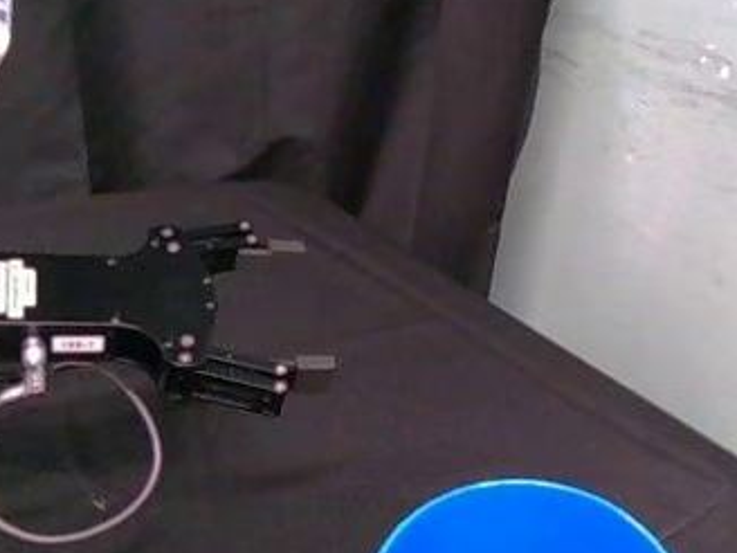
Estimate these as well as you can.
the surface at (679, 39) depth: 85 centimetres
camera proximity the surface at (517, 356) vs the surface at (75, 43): the surface at (517, 356)
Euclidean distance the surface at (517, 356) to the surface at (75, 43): 47 centimetres
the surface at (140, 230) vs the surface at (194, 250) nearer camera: the surface at (194, 250)
